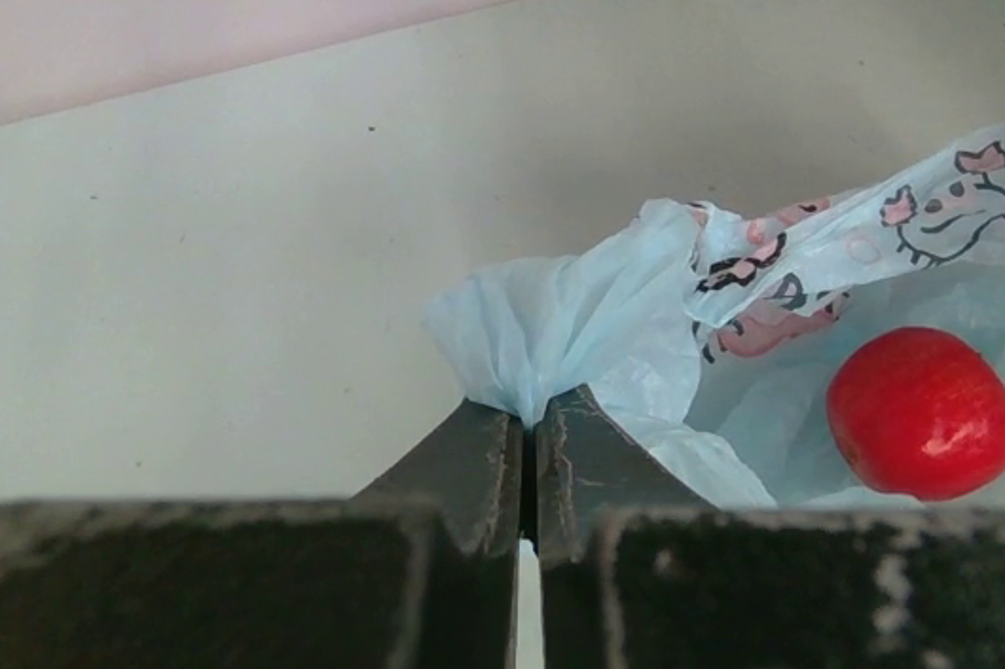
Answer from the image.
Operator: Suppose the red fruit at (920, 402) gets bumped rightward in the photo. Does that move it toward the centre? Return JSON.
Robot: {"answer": "no"}
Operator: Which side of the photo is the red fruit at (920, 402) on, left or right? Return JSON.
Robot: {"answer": "right"}
